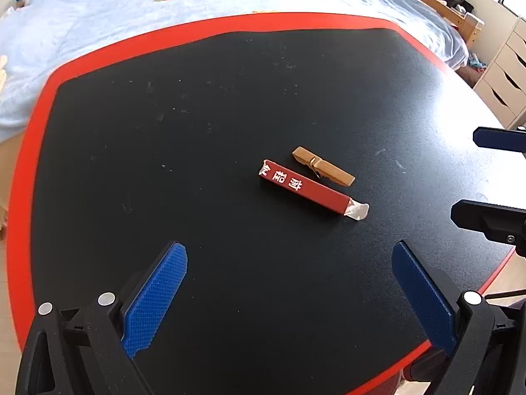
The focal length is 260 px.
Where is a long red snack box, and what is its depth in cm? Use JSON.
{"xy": [271, 171], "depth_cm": 20.7}
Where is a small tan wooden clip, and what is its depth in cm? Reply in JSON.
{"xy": [319, 165], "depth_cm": 22.2}
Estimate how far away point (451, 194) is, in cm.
24.2
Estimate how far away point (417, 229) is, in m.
0.21
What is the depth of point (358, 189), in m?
0.23
